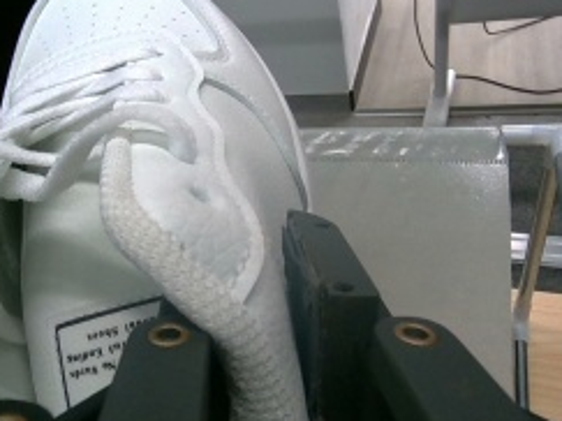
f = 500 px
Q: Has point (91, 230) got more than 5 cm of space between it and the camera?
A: yes
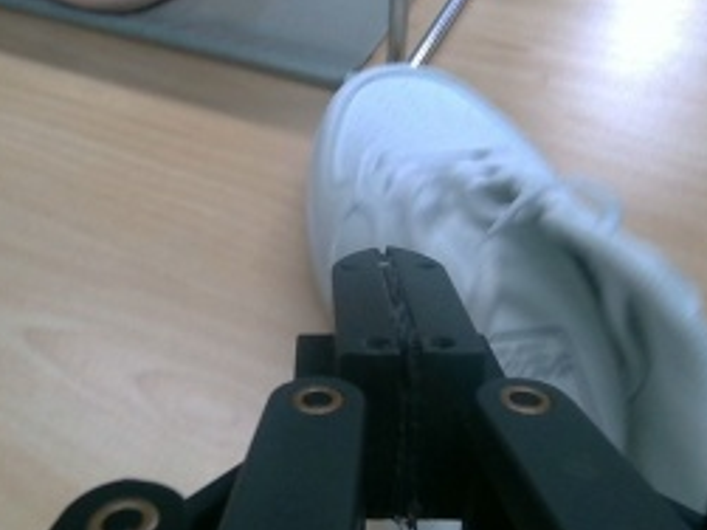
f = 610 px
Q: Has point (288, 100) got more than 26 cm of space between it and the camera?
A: yes
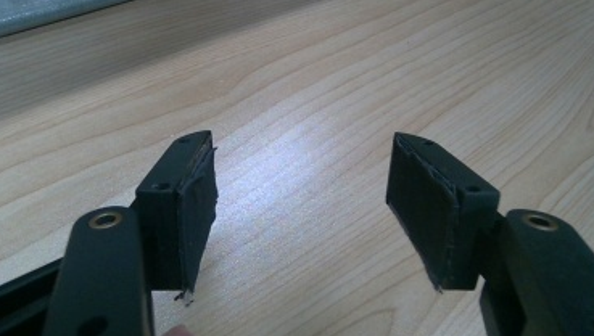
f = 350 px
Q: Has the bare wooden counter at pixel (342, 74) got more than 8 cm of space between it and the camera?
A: yes
